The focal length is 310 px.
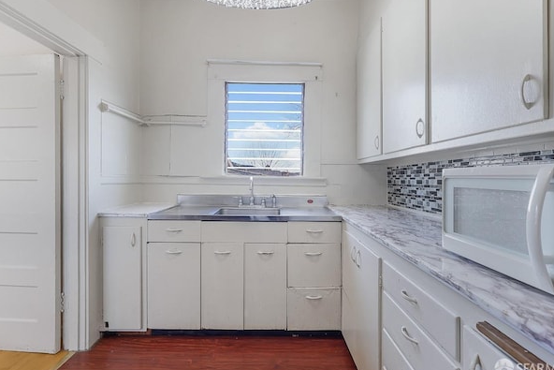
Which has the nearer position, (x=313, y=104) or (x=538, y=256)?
(x=538, y=256)

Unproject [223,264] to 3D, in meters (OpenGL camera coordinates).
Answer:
(-0.38, -0.55, -2.19)

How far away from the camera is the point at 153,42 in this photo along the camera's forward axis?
2.77 metres

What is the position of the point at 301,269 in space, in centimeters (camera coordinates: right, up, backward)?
(17, -59, -219)

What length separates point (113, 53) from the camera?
2.33 metres

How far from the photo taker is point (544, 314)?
0.61 metres

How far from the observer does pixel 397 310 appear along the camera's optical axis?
1204 millimetres

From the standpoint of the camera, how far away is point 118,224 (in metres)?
2.15

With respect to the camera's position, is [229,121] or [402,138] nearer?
[402,138]

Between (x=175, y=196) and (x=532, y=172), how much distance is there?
8.45 ft

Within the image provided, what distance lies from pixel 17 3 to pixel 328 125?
2.20 metres

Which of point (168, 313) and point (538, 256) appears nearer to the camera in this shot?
point (538, 256)

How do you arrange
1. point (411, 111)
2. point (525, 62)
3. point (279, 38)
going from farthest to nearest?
point (279, 38) > point (411, 111) > point (525, 62)

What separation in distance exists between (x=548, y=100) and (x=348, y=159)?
2003mm

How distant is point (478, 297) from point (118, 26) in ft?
9.21

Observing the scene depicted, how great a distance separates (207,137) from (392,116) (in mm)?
1624

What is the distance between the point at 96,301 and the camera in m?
2.12

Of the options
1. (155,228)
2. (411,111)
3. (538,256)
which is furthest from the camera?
(155,228)

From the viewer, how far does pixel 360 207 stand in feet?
8.64

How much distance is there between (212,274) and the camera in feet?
7.16

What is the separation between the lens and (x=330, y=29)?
109 inches

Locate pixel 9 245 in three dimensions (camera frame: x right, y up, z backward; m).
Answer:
(-1.69, -0.38, -1.96)

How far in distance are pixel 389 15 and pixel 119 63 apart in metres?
2.00
